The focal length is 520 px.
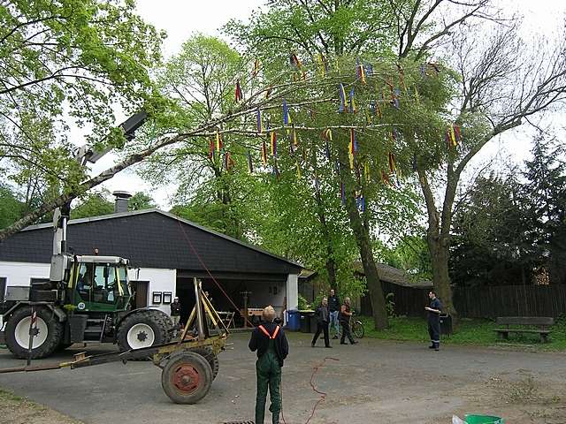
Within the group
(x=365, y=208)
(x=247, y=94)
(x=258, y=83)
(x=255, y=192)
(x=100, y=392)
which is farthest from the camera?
(x=255, y=192)

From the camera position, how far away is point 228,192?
3141cm

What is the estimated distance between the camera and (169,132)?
472 inches

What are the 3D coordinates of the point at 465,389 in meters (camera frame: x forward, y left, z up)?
(9.49, -3.31, -3.21)

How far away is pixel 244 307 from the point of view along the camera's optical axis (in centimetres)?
2734

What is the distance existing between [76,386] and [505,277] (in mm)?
18867

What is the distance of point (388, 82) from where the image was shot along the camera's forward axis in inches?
471

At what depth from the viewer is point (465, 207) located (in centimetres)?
2031

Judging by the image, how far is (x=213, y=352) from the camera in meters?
8.82

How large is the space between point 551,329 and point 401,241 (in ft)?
21.4

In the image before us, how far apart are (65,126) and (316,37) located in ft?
48.8

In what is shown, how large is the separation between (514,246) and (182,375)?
1607cm

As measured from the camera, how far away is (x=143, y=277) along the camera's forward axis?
69.6ft

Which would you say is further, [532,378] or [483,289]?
[483,289]

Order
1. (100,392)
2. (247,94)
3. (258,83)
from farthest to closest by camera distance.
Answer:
(258,83) > (247,94) > (100,392)

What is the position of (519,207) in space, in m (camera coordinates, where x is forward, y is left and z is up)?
(20.67, -9.33, 0.19)

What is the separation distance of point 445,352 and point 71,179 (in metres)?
11.5

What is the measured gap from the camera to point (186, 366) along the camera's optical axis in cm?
832

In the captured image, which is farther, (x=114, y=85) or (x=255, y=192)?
(x=255, y=192)

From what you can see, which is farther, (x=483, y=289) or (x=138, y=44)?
(x=483, y=289)

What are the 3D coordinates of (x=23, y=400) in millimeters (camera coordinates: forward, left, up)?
(8453, 4185, -3044)

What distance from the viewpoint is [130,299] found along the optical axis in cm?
1506

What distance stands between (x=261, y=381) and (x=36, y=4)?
6.96m
